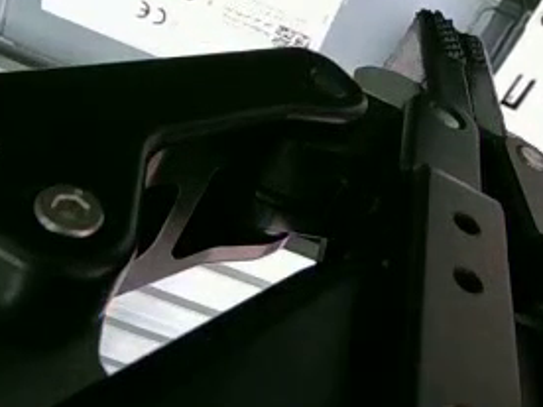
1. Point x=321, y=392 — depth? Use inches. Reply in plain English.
It's about 3.0 inches away.
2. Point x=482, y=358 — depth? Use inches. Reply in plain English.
It's about 2.9 inches away.
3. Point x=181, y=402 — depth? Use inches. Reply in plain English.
It's about 2.7 inches away.
